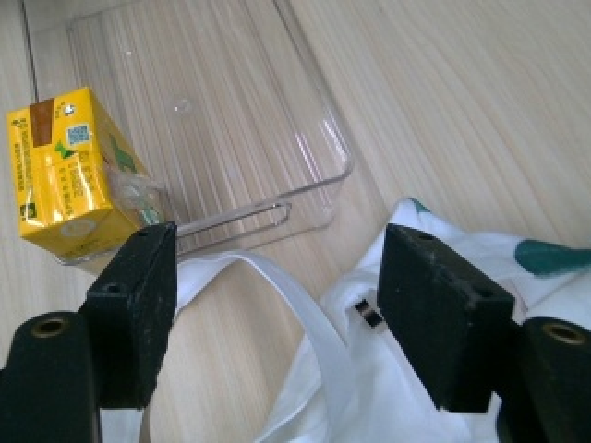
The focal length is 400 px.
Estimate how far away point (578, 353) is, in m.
0.060
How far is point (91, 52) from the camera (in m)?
0.339
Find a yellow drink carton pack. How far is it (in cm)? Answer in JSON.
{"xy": [84, 185], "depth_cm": 16.4}
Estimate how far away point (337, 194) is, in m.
0.272
